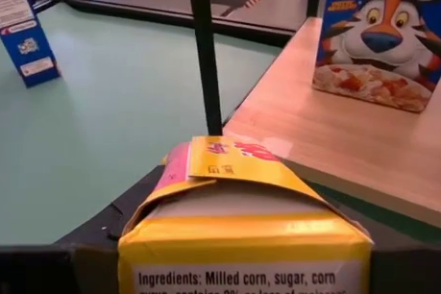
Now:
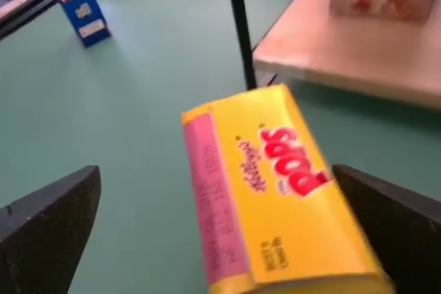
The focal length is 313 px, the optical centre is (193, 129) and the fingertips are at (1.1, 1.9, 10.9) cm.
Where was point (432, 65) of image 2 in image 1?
[436, 172]
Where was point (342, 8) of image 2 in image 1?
[329, 84]
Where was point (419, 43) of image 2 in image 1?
[416, 137]
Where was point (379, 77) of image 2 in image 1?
[374, 182]
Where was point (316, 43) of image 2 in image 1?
[298, 124]
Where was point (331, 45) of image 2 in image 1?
[316, 128]
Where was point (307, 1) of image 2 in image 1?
[288, 68]
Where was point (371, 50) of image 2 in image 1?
[363, 141]
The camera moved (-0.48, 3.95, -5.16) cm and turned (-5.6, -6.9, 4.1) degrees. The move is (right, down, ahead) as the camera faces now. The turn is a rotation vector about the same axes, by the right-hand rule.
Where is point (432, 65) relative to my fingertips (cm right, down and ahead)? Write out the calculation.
In image 1: (436, 172)
Lens distortion: small
With the camera's turn undone = (436, 172) rotated by (5.6, 6.9, -4.1) degrees = (503, 123)
Parallax in x = 503 - 432 = 71 px
Pixels from centre = 503 - 193 = 310 px
Depth = (focal length * move right - pixels from centre * move ahead) / parallax = (313 * (-0.48) - 310 * (-5.16)) / 71 = (-150.24 - (-1599.6)) / 71 = 1449.36 / 71 = 20.4 cm
Right of the camera ≈ 15.8 cm
Down from the camera ≈ -4.2 cm
From the fingertips = (right, down, depth) - fingertips = (15.8, -4.2, 20.4) - (1.1, 1.9, 10.9) = (14.7, -6.1, 9.5) cm
Between the fingers? no
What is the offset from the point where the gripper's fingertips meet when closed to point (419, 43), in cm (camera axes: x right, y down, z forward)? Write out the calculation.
In image 1: (416, 137)
Lens distortion: small
With the camera's turn undone = (416, 137) rotated by (5.6, 6.9, -4.1) degrees = (479, 86)
Parallax in x = 479 - 419 = 60 px
Pixels from centre = 479 - 193 = 286 px
Depth = (focal length * move right - pixels from centre * move ahead) / parallax = (313 * (-0.48) - 286 * (-5.16)) / 60 = (-150.24 - (-1475.76)) / 60 = 1325.52 / 60 = 22.1 cm
Right of the camera ≈ 16.2 cm
Down from the camera ≈ -6.2 cm
From the fingertips = (right, down, depth) - fingertips = (16.2, -6.2, 22.1) - (1.1, 1.9, 10.9) = (15.1, -8.1, 11.2) cm
Between the fingers? no
